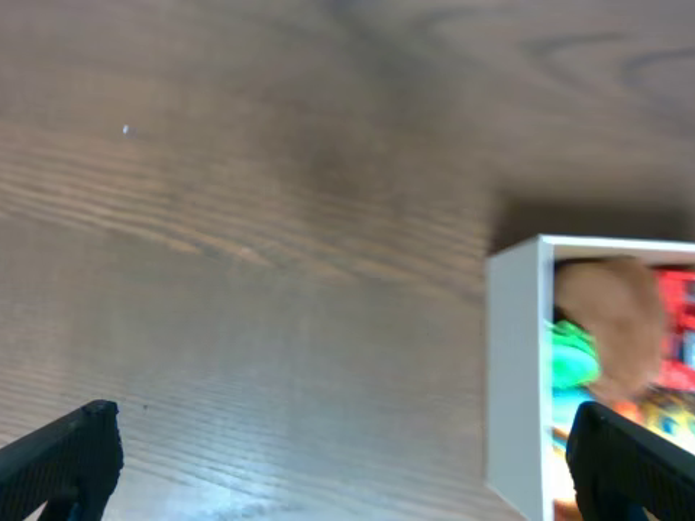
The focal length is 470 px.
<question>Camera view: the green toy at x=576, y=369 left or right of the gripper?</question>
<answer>Right.</answer>
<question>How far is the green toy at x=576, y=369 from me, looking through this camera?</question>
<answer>Approx. 32 cm.</answer>
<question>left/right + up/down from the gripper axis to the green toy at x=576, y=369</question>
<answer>Right by 16 cm, then down by 14 cm.</answer>
